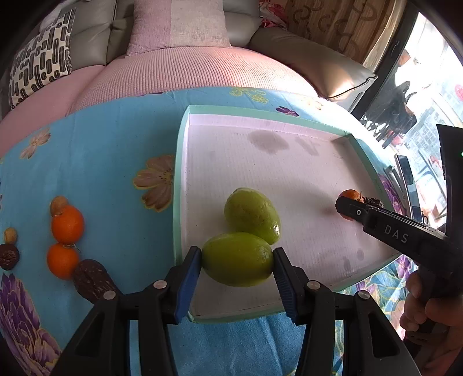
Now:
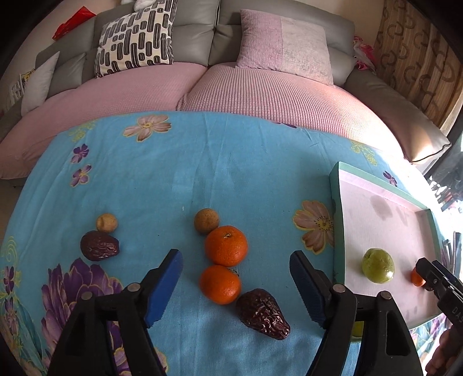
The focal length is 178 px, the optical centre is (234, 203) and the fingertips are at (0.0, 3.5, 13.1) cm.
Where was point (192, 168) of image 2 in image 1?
[57, 166]
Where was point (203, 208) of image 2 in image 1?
[54, 197]
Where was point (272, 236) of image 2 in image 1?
[110, 205]
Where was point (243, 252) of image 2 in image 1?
[74, 226]
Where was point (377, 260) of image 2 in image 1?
[235, 203]
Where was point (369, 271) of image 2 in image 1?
[230, 217]
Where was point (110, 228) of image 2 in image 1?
[11, 238]
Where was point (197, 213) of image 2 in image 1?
[51, 203]
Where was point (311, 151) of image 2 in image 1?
[170, 109]
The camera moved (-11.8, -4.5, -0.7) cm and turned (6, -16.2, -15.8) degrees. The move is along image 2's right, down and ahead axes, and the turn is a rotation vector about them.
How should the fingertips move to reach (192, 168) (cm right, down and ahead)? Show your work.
Same point in image 1: (57, 166)
Lens distortion: too large to triangulate
Estimated depth: about 22.2 cm
Right of the camera: about -5.4 cm
Down from the camera: about -4.5 cm
Offset = (right, down, depth) - fingertips = (-5.4, -4.5, 22.2) - (0.0, 3.5, 13.1) = (-5.4, -8.0, 9.1) cm
Would closing now pinch that exact spot? no
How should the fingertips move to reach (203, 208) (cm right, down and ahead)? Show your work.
Same point in image 1: (54, 197)
Lens distortion: too large to triangulate
Estimated depth: about 17.9 cm
Right of the camera = (x - centre x) * depth / focal length = (203 - 234) * 17.9 / 178 = -3.1 cm
Down from the camera = (y - centre y) * depth / focal length = (208 - 203) * 17.9 / 178 = 0.5 cm
Offset = (right, down, depth) - fingertips = (-3.1, 0.5, 17.9) - (0.0, 3.5, 13.1) = (-3.1, -3.0, 4.8) cm
Would closing now pinch that exact spot? no
